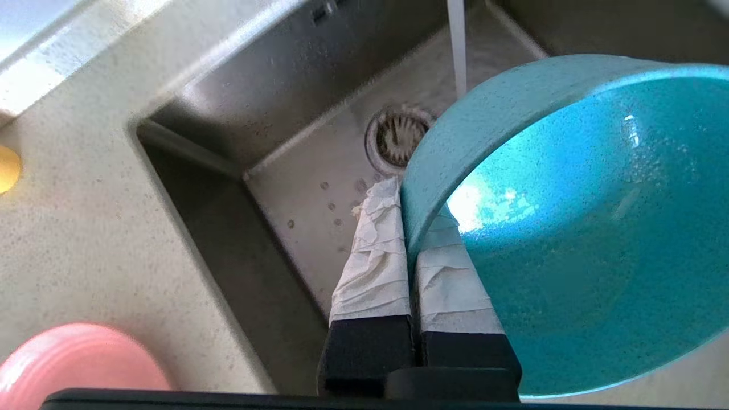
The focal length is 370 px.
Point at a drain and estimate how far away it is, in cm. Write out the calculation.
Position in the image: (397, 136)
Edges: (372, 167), (411, 107)
Apparent span = √((411 − 372)² + (167 − 107)²) = 72 px
Real span ≈ 10.4 cm
Depth = focal length × real span ÷ apparent span = 370 × 10.4 ÷ 72 = 53.4 cm
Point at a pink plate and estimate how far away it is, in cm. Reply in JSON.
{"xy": [73, 359], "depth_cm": 32.1}
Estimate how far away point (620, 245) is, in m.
0.143
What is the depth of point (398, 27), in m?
0.497
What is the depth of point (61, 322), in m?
0.341
